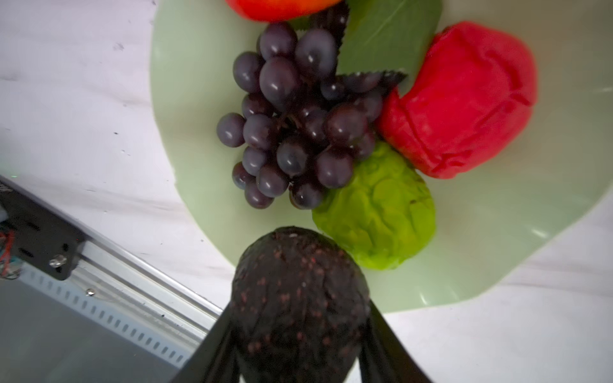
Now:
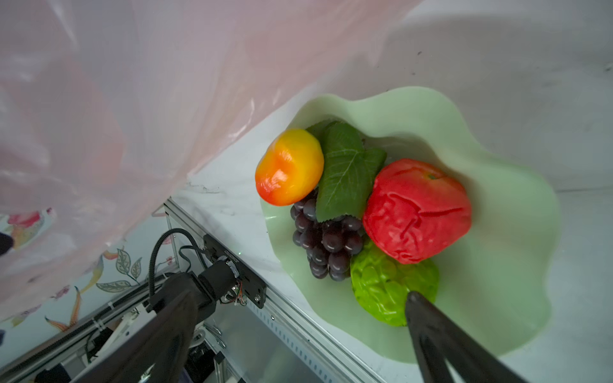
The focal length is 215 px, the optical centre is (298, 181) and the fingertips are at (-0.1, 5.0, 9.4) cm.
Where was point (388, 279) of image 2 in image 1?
[413, 200]
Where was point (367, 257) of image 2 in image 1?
[384, 165]
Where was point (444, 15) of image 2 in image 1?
out of view
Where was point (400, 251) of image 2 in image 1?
[450, 155]
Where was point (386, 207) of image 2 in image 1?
[470, 75]
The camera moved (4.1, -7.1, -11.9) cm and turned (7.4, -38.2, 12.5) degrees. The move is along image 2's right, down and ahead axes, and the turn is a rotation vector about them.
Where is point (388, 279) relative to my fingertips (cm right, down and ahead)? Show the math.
In image 1: (413, 200)
Lens distortion: small
Without the rotation = (413, 200) rotated by (-7.4, 38.2, -12.5) degrees = (807, 184)
Parallax in x = 807 - 388 = 419 px
Pixels from centre = 807 - 298 = 509 px
Depth = (focal length · move right - pixels from centre · move ahead) / parallax = (215 · 4.1 - 509 · (-11.9)) / 419 = (881.5 - (-6057.1)) / 419 = 6938.6 / 419 = 16.6 cm
Right of the camera ≈ 7.0 cm
Down from the camera ≈ 7.2 cm
Offset = (right, down, depth) - fingertips = (7.0, 7.2, 16.6) - (-0.1, 5.0, 9.4) = (7.1, 2.2, 7.2) cm
Is that point where the fingertips would close? no
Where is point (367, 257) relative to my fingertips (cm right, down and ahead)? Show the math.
In image 1: (384, 165)
Lens distortion: small
Without the rotation = (384, 165) rotated by (-7.4, 38.2, -12.5) degrees = (655, 134)
Parallax in x = 655 - 367 = 288 px
Pixels from centre = 655 - 298 = 357 px
Depth = (focal length · move right - pixels from centre · move ahead) / parallax = (215 · 4.1 - 357 · (-11.9)) / 288 = (881.5 - (-4248.3)) / 288 = 5129.8 / 288 = 17.8 cm
Right of the camera ≈ 5.8 cm
Down from the camera ≈ 5.9 cm
Offset = (right, down, depth) - fingertips = (5.8, 5.9, 17.8) - (-0.1, 5.0, 9.4) = (5.9, 0.9, 8.4) cm
Is that point where the fingertips would close? no
